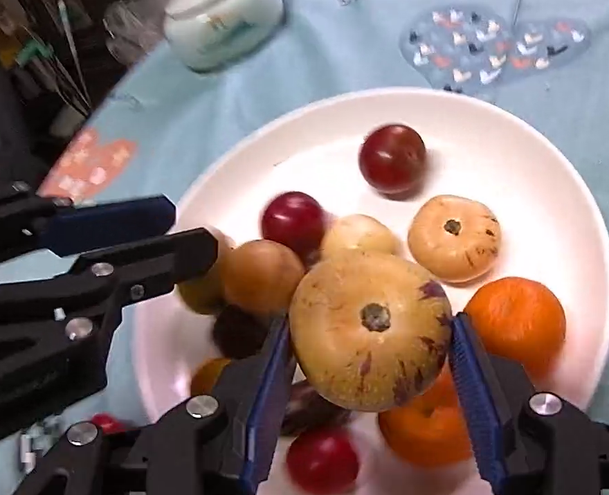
d_depth(point column 396, row 435, the speckled yellow fruit at column 370, row 340): 5.2cm
d_depth(point column 39, row 89, point column 400, row 320): 240.9cm
d_depth(point column 443, row 188, point column 537, row 414): 16.7cm
est. distance point column 443, row 188 to point column 450, row 84: 10.9cm
point column 153, row 5 camera distance: 98.5cm
distance camera to point column 450, row 84: 29.0cm
